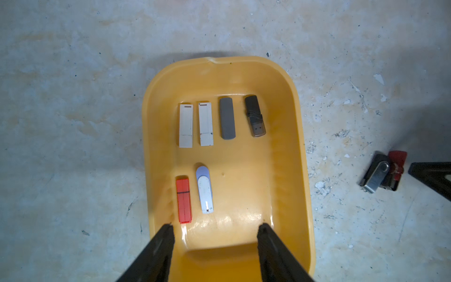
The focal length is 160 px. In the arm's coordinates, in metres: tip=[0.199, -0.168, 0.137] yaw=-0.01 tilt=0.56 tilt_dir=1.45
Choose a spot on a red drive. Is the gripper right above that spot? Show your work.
Red drive: pixel (184, 199)
Going straight down, the gripper lands at: (213, 188)
Error right in the image ≈ -0.039 m
Error up in the image ≈ -0.011 m
Image right, in the arm's axes = (cos(yaw), sin(yaw)) = (cos(-0.01), sin(-0.01)) = (1.000, -0.010)
Image up, in the arm's axes = (-sin(yaw), cos(yaw)) = (0.010, 1.000)
Move = error right * image right + error up * image up = -0.039 * (1.000, -0.010) + (-0.011) * (0.010, 1.000) = (-0.039, -0.011) m
Goal = tip + move = (0.199, -0.168) + (-0.039, -0.011) = (0.160, -0.179) m
Length of the move = sqrt((-0.039)^2 + (-0.011)^2) = 0.041 m
Lined up (within 0.02 m)? 0.041 >= 0.02, so no
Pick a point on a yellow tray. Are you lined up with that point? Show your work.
Yellow tray: pixel (257, 168)
Going straight down, the gripper lands at: (213, 188)
Error right in the image ≈ 0.064 m
Error up in the image ≈ 0.026 m
Image right, in the arm's axes = (cos(yaw), sin(yaw)) = (cos(-0.01), sin(-0.01)) = (1.000, -0.010)
Image up, in the arm's axes = (-sin(yaw), cos(yaw)) = (0.010, 1.000)
Move = error right * image right + error up * image up = 0.064 * (1.000, -0.010) + 0.026 * (0.010, 1.000) = (0.064, 0.025) m
Goal = tip + move = (0.199, -0.168) + (0.064, 0.025) = (0.263, -0.143) m
Length of the move = sqrt(0.064^2 + 0.025^2) = 0.069 m
Lined up (within 0.02 m)? 0.069 >= 0.02, so no
